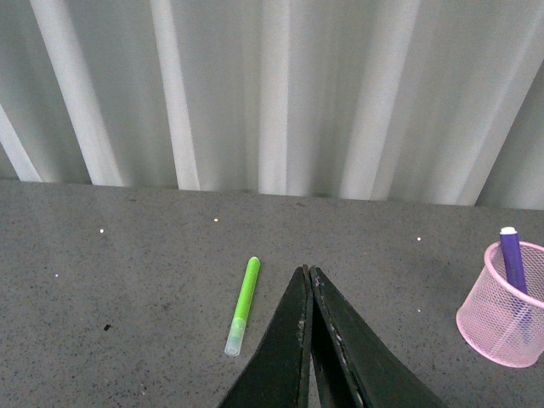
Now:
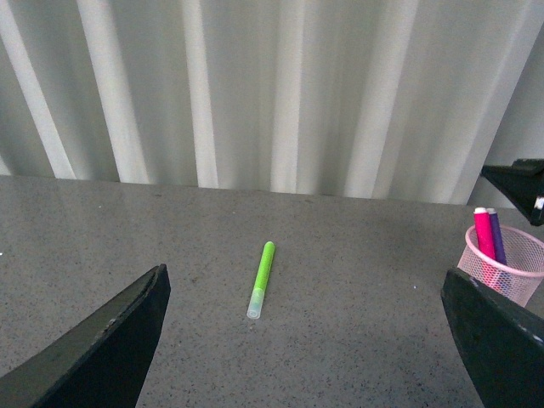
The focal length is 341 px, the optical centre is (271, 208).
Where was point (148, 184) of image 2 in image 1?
[122, 187]
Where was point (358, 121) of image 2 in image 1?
[355, 115]
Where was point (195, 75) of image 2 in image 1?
[167, 64]
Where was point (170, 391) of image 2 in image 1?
out of view
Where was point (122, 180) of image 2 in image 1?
[94, 182]
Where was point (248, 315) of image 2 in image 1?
[226, 352]
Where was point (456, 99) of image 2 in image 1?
[466, 89]
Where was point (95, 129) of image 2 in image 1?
[60, 126]
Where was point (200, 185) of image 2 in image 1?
[180, 187]
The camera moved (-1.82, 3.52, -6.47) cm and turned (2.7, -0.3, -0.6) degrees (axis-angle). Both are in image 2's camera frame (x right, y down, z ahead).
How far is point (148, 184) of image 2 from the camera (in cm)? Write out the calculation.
Same point in image 1: (122, 187)
Lens distortion: small
Corrected for the turn = (122, 187) rotated by (-2.7, 0.3, 0.6) degrees = (125, 202)
Parallax in x = 125 − 148 = -23 px
Pixels from centre = 125 − 271 = -146 px
Depth = (focal length × move right − pixels from centre × move ahead) ÷ parallax = (341 × (-1.82) − (-146) × (-6.47)) ÷ (-23) = (-620.62 − 944.62) ÷ (-23) = -1565.24 ÷ (-23) = 68.1 cm
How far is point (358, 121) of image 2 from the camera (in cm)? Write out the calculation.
Same point in image 1: (355, 115)
Lens distortion: small
Corrected for the turn = (355, 115) rotated by (-2.7, 0.3, 0.6) degrees = (357, 133)
Parallax in y = 133 − 121 = 12 px
Pixels from centre = 133 − 208 = -75 px
Depth = (focal length × move down − pixels from centre × move ahead) ÷ parallax = (341 × 3.52 − (-75) × (-6.47)) ÷ 12 = (1200.32 − 485.25) ÷ 12 = 715.07 ÷ 12 = 59.6 cm
